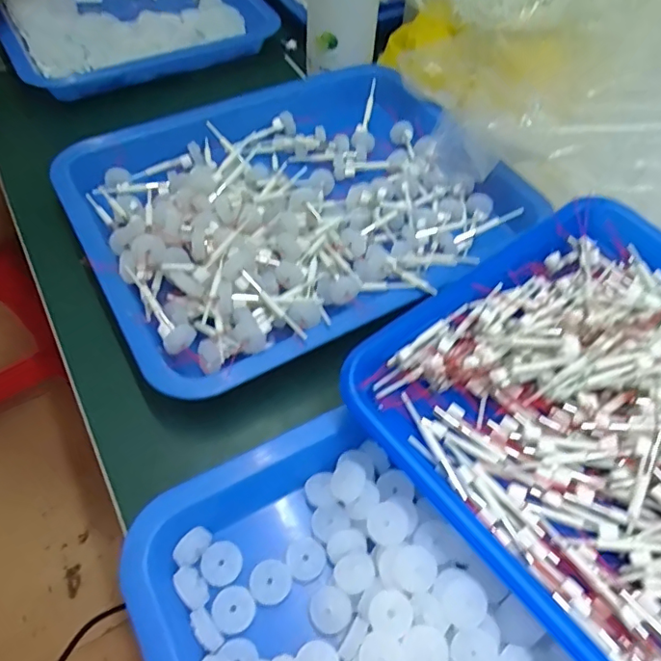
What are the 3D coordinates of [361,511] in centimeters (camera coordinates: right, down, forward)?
(1.7, 9.6, 28.6)

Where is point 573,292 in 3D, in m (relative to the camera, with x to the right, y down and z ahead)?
(0.148, -0.023, 0.328)

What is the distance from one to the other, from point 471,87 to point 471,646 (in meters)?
0.421

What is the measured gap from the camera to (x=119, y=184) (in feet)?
1.433

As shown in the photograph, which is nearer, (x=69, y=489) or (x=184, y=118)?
(x=184, y=118)

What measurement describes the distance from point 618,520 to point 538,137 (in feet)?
0.860

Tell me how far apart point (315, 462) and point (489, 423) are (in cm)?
10.0

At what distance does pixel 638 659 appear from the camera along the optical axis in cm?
23.2

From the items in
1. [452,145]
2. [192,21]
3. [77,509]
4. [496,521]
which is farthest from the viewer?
[77,509]

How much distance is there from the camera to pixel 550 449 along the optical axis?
27.7cm

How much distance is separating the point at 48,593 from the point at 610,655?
3.331ft

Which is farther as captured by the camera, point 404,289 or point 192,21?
point 192,21

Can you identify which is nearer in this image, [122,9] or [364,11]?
[364,11]

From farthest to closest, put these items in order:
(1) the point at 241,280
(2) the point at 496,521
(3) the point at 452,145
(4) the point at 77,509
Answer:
(4) the point at 77,509 > (3) the point at 452,145 > (1) the point at 241,280 > (2) the point at 496,521

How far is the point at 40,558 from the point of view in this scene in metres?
0.983

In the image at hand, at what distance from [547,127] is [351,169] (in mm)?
161

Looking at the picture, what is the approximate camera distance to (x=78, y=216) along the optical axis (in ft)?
1.284

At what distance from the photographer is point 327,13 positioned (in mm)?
489

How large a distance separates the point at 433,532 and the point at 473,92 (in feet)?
1.212

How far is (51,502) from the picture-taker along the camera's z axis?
3.456ft

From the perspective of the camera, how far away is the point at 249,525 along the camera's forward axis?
0.991 feet

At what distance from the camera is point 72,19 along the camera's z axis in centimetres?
58.0

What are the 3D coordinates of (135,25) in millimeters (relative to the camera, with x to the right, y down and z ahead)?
(-204, -319, 563)
